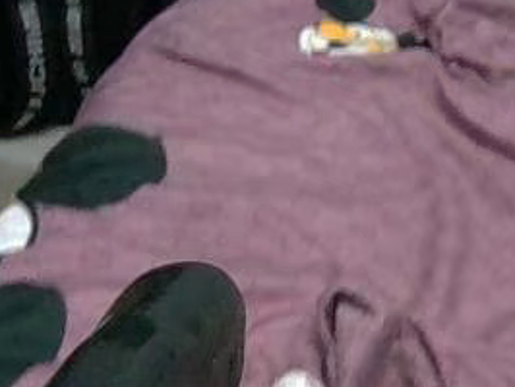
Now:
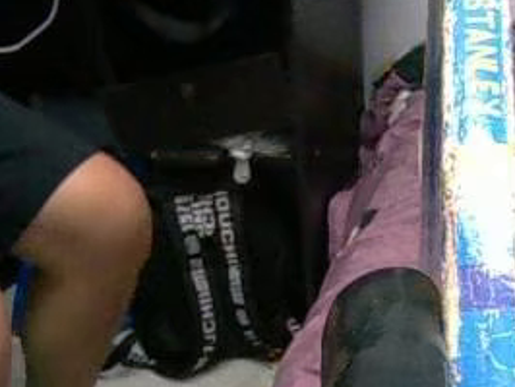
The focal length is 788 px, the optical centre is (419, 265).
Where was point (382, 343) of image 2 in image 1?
on the gripper
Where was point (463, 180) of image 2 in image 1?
moved
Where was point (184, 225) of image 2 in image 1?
out of view
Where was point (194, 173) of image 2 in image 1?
out of view
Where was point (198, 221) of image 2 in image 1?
out of view
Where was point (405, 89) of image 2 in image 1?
out of view
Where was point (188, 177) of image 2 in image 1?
out of view
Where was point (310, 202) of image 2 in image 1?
out of view
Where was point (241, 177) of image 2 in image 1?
out of view
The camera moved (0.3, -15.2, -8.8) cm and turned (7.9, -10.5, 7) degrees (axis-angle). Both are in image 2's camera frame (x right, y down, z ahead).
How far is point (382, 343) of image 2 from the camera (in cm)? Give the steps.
In image 1: it moves with the camera, so can't triangulate
Depth by eye ≈ 7.8 cm
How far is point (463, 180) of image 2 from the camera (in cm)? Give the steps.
In image 1: it moved, so can't triangulate
Depth by eye ≈ 8.8 cm
